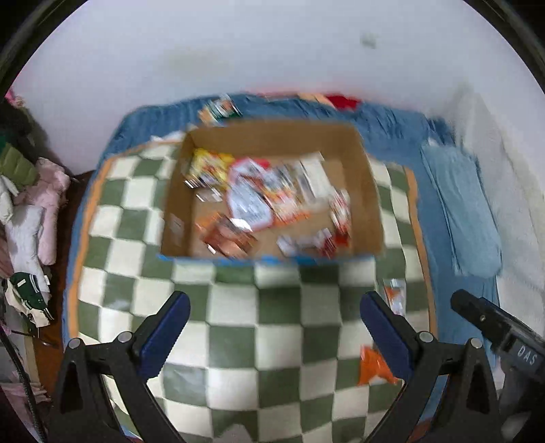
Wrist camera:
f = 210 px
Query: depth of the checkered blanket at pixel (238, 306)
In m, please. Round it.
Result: 0.33 m
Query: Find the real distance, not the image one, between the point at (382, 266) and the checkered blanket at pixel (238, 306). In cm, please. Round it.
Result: 29 cm
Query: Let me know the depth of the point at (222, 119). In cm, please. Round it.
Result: 78 cm
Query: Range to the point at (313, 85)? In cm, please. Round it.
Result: 86 cm
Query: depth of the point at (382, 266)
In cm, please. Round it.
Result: 38 cm
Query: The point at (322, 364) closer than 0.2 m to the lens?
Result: No
